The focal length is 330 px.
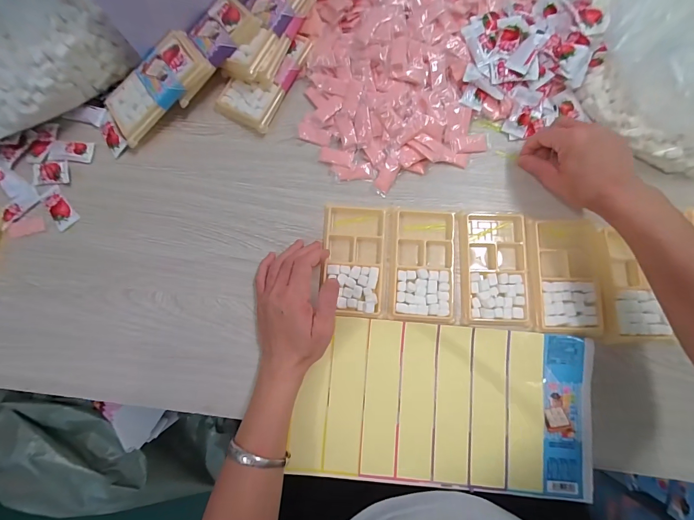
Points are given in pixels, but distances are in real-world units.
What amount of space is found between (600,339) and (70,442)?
1.06 metres

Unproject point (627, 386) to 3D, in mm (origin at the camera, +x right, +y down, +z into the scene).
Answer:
(318, 144, 375)

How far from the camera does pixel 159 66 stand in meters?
0.41

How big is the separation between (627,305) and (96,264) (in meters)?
0.63

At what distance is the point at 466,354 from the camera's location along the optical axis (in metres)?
0.38

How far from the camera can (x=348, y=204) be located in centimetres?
41.3

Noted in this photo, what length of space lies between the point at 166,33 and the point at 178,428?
34.52 inches

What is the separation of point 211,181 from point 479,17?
1.313 feet

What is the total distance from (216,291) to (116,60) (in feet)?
1.06

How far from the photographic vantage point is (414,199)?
415mm

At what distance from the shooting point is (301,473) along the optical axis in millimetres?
360

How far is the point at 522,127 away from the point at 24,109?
23.40 inches

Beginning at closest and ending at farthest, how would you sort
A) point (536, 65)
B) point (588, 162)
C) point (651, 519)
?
point (588, 162)
point (536, 65)
point (651, 519)

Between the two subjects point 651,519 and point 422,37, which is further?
point 651,519

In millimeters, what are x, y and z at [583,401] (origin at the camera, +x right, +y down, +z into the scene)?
(266, 159, 372)

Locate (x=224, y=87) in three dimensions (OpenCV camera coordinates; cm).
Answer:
(-16.3, -22.9, 43.9)

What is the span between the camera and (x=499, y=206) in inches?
16.36

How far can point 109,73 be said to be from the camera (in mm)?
426

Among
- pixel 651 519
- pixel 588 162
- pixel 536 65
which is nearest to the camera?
pixel 588 162

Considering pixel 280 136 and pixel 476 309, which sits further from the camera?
pixel 280 136

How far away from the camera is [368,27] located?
0.41 metres

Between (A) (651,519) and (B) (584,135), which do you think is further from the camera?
(A) (651,519)

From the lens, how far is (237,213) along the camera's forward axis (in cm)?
41.9
